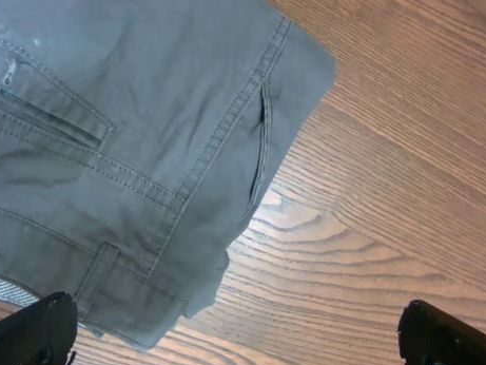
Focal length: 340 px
> What's the vertical misalignment between the gripper heading and the shorts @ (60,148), seen in the wrist cam, in mm? Positive means down.
-4
> depth of the shorts
Report lengths in mm.
208
> Side of the shorts with respect to the end effector: left or right?
left
